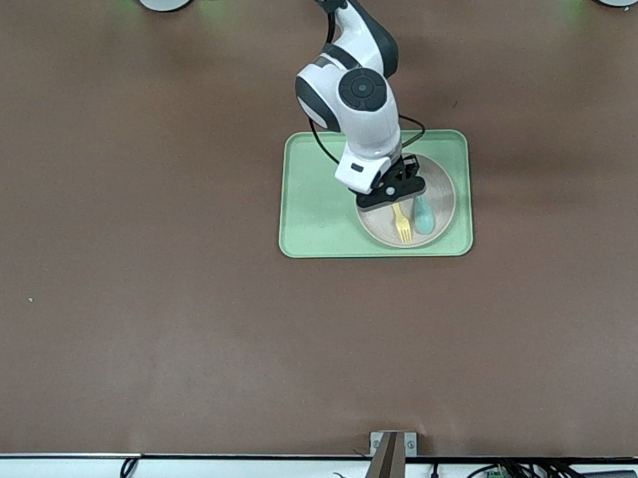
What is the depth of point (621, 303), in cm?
104.8
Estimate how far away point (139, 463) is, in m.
0.977
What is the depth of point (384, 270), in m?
1.079
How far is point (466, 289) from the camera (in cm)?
106.5
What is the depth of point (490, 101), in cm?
120.5
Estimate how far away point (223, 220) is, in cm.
112.7
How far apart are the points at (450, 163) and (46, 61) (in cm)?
94.2
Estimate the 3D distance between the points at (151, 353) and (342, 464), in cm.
40.5
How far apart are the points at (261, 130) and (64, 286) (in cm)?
48.8
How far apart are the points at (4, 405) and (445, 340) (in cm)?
80.8
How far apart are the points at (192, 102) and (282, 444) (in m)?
0.725
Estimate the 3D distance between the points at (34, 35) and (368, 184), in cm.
94.9
